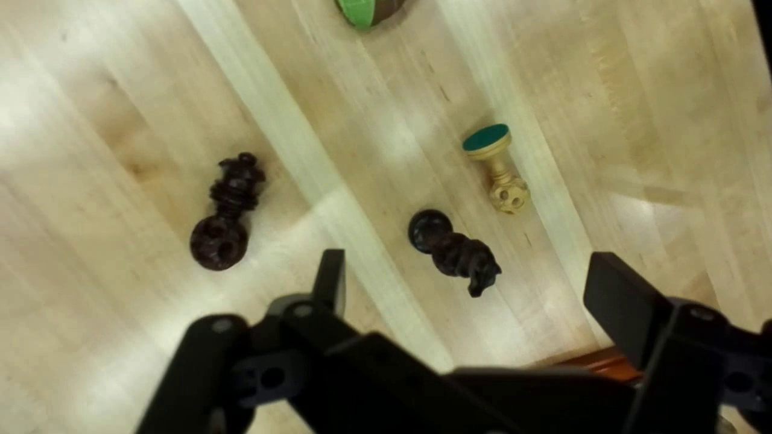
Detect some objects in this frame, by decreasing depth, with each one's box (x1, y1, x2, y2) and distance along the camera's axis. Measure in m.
- dark brown chess piece: [408, 210, 501, 298]; 0.283 m
- light wooden chess piece: [463, 124, 530, 214]; 0.279 m
- dark brown chess piece: [190, 153, 266, 271]; 0.245 m

